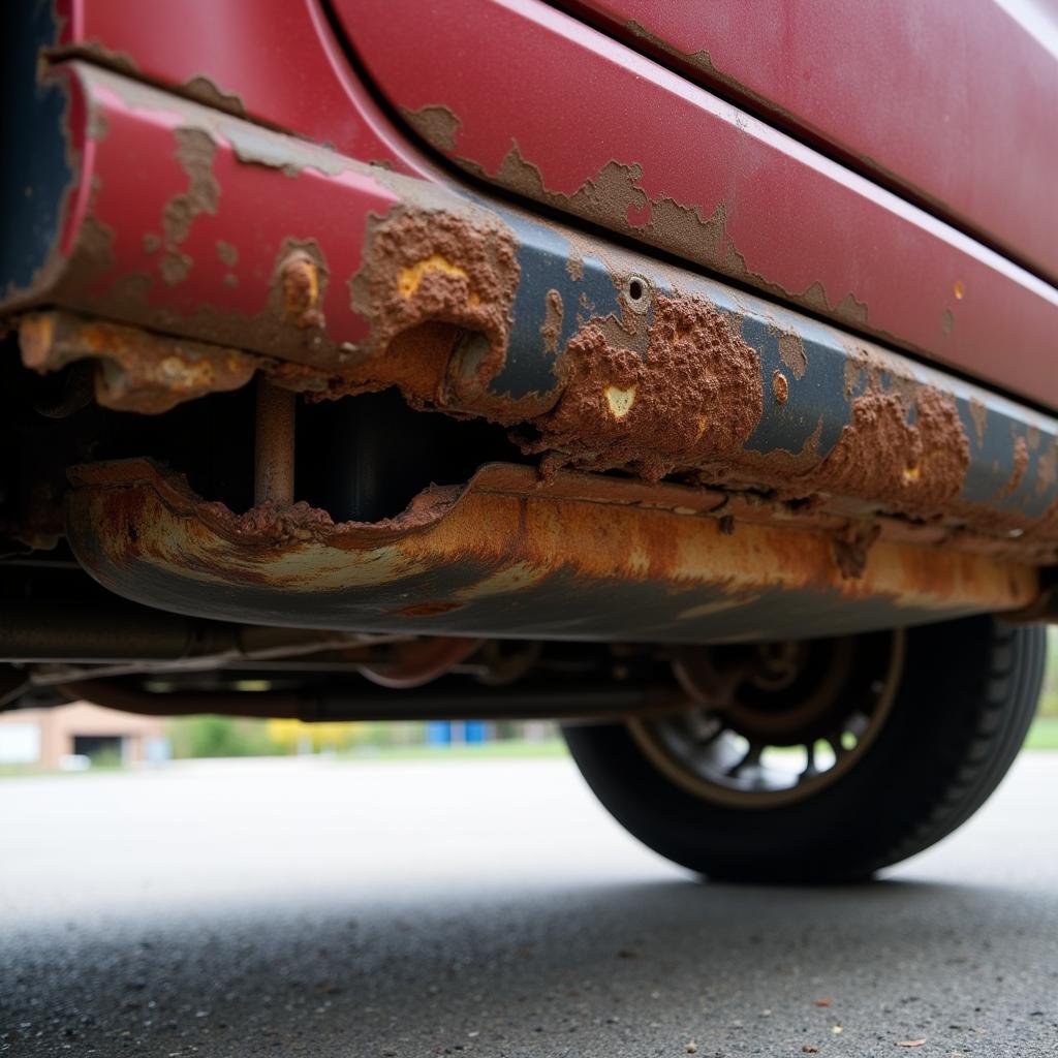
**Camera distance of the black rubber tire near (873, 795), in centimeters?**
Estimated at 253.3 cm.

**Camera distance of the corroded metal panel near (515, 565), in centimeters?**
Estimated at 146.3 cm.

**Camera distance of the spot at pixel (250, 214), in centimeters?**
Estimated at 113.9 cm.

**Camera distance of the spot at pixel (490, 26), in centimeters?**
Estimated at 126.7 cm.

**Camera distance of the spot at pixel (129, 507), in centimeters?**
Estimated at 137.4 cm.

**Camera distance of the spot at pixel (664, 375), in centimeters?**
Estimated at 135.7 cm.

